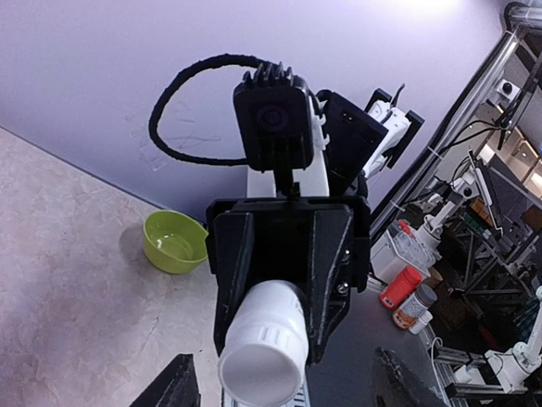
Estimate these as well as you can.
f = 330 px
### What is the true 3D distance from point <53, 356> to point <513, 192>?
Just about 164.1 in.

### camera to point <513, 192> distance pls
That's 121.6 in.

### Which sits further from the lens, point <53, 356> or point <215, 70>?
Point <215, 70> is more distant.

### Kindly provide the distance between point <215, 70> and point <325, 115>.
About 15.2 in, straight-line.

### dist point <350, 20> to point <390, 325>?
They're about 25.2 in apart.

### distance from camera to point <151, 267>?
18.3 in.

